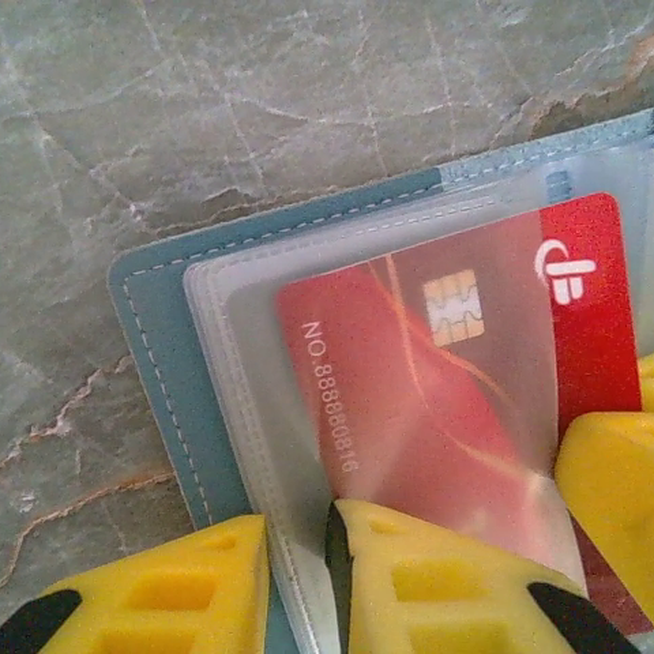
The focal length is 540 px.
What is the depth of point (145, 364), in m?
0.090
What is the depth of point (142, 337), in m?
0.090
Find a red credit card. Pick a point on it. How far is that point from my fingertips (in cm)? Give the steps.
Where the fingertips would meet: pixel (304, 526), depth ≈ 9.4 cm
Red credit card: pixel (586, 327), depth ≈ 8.6 cm
Ahead = object depth - fingertip depth = 8.6 - 9.4 = -0.8 cm
Right of the fingertips ≈ 4.5 cm
Down from the fingertips ≈ -3.5 cm
Distance = √(ahead² + right² + down²) = √((-0.8)² + 4.5² + (-3.5)²) = 5.8 cm
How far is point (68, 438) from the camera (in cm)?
9.3
